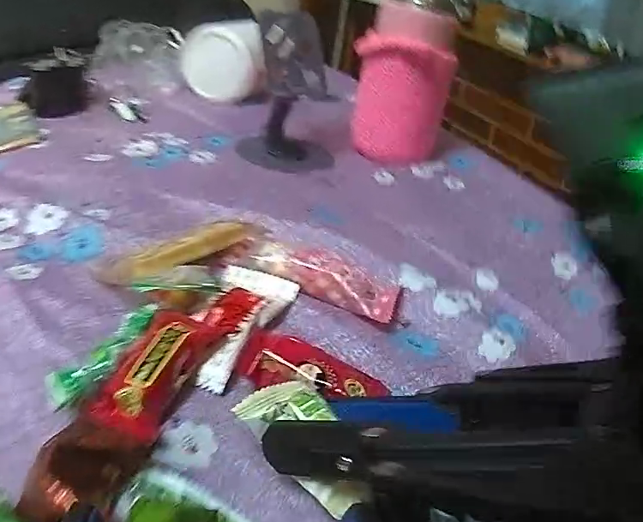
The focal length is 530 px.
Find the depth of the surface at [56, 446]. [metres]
0.150 metres.
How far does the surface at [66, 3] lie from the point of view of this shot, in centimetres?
116.1 centimetres.
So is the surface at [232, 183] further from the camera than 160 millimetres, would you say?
Yes.
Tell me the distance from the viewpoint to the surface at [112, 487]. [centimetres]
15.1 centimetres.
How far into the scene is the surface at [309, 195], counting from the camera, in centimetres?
38.3 centimetres.
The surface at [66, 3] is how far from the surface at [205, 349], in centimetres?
133.6 centimetres.
